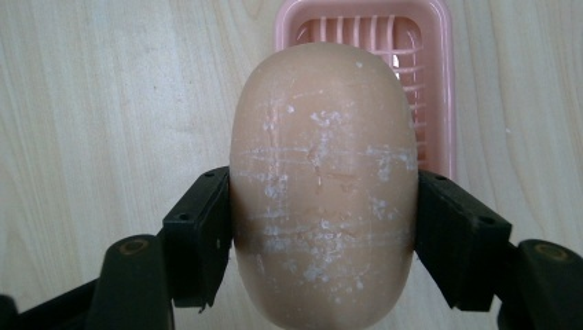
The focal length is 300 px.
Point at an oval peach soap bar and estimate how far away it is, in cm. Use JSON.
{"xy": [325, 151], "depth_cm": 7.1}
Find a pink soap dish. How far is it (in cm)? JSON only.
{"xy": [399, 29], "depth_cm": 14.6}
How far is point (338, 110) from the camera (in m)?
0.072
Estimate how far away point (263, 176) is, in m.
0.075
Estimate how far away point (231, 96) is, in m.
0.174
